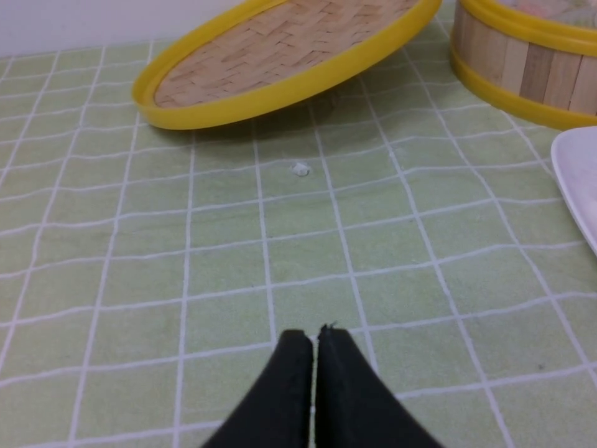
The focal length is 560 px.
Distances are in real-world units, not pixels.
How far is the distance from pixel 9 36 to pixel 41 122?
166mm

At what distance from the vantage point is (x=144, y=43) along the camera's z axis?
1.911 feet

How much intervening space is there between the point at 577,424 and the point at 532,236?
115 millimetres

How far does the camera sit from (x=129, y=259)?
34.3 cm

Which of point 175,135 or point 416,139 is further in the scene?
point 175,135

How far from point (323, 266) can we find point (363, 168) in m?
0.10

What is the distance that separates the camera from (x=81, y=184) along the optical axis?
40.6 centimetres

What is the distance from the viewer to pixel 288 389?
89mm

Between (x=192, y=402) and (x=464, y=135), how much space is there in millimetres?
269

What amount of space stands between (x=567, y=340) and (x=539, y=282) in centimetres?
3.7

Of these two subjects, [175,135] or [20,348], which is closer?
[20,348]

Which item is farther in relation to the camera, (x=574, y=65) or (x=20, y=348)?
(x=574, y=65)

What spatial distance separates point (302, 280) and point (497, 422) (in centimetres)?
12.4

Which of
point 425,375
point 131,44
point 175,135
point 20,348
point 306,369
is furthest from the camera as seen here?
point 131,44

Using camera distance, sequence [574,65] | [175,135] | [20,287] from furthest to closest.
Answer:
[175,135], [574,65], [20,287]

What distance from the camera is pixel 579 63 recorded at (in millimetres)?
369

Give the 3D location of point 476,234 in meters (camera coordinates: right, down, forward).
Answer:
(0.104, 0.006, 0.330)

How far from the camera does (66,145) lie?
447 millimetres

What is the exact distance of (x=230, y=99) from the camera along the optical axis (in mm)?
361

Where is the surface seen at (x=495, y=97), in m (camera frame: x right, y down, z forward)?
(0.150, -0.096, 0.428)

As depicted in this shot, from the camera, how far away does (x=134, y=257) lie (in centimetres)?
34.4

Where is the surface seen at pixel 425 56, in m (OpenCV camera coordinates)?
(0.113, -0.149, 0.502)

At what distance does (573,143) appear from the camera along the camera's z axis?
0.35 m
